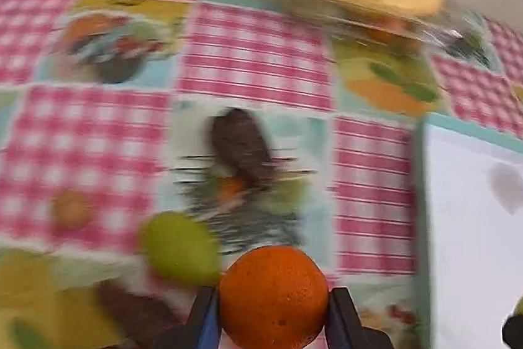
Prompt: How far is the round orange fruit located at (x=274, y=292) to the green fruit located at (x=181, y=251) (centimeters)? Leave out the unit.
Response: 10.1

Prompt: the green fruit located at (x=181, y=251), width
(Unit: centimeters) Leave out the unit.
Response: 4.2

